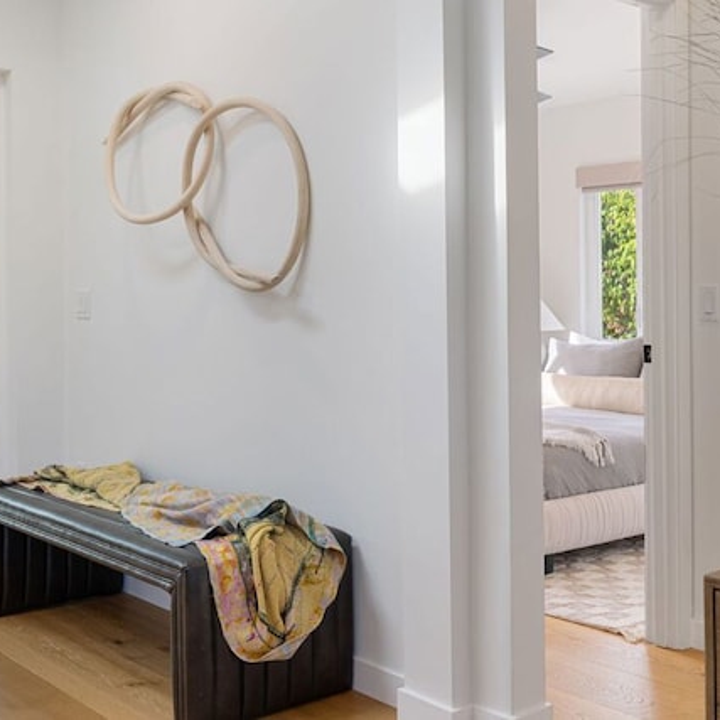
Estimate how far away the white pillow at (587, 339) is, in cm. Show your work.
Edges: (568, 336), (608, 341)
Real size ≈ 25.7 cm
Size in pixels = √((608 - 568)² + (341 - 336)²) = 40 px
Focal length ≈ 1070 px
Depth = focal length · real size / size in pixels = 1070 · 25.7 / 40 = 687.5 cm
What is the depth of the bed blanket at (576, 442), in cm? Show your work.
Edges: (542, 429), (614, 459)
Real size ≈ 33.1 cm
Size in pixels = √((614 - 542)² + (459 - 429)²) = 78 px
Depth = focal length · real size / size in pixels = 1070 · 33.1 / 78 = 454.1 cm
